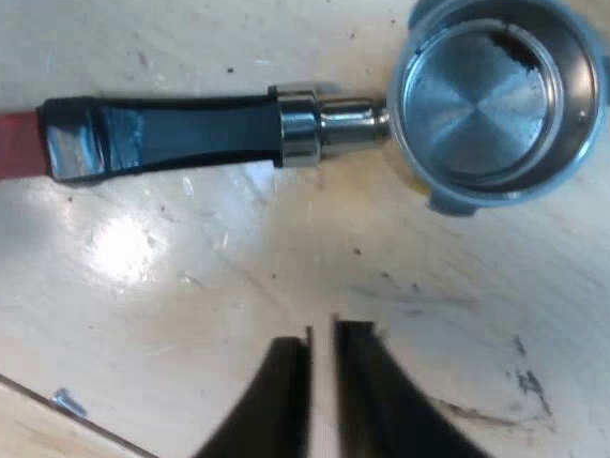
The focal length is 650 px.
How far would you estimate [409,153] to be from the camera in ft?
0.598

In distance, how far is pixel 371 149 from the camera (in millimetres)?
219

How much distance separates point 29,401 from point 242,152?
0.123 metres

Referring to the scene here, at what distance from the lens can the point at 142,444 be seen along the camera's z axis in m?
0.237

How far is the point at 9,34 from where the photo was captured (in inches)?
8.72

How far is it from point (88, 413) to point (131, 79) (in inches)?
4.71

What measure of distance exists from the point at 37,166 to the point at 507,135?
14.6cm

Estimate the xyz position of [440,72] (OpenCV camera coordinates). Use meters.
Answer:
(0.042, -0.049, 0.206)

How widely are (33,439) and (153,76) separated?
138 millimetres

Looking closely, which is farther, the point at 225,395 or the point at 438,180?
the point at 225,395

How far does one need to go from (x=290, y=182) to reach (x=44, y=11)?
0.099 m

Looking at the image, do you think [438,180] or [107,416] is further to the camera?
[107,416]

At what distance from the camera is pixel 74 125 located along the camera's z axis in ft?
0.643

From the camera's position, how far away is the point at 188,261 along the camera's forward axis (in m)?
0.229

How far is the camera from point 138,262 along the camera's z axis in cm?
22.9

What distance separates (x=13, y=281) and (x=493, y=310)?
16.8 centimetres

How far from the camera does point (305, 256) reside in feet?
0.745

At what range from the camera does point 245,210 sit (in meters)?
0.226

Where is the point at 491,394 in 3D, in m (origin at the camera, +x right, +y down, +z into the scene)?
(0.066, 0.058, 0.230)

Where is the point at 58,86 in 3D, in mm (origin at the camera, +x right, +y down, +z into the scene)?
(-83, -48, 223)
